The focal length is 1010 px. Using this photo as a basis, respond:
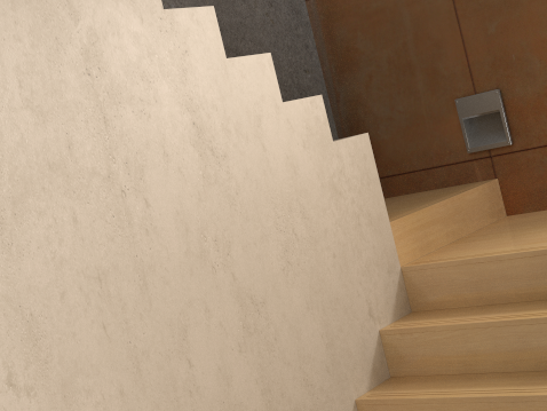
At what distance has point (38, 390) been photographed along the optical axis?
2571 mm

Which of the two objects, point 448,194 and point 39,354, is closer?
point 39,354

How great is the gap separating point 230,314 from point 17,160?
35.7 inches

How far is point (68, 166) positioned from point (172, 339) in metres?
0.61

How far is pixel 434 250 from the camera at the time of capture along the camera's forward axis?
4.23 metres

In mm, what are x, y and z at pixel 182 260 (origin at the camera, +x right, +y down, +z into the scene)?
(-275, 165, 3057)

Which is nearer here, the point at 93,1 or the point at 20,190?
the point at 20,190

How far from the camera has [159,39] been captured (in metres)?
3.12

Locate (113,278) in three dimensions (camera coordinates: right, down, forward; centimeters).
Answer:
(-45, 21, 283)

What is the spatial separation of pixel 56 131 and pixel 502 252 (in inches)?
71.6

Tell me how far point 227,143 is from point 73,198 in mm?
699

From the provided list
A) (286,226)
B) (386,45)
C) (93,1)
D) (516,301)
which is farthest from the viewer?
(386,45)

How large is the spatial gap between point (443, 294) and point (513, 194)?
3.38 feet

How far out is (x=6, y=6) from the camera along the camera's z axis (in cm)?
266

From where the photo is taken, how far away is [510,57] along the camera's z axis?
15.2ft

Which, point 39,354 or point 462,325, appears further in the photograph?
point 462,325

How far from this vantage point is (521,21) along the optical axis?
4.57 m

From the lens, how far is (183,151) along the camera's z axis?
123 inches

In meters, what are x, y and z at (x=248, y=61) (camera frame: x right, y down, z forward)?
(-0.08, -0.49, 3.46)

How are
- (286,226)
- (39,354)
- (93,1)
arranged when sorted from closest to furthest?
(39,354)
(93,1)
(286,226)

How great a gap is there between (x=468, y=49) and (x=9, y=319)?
2.89 metres

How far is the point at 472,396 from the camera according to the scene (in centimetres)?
336

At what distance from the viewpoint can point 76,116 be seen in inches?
110
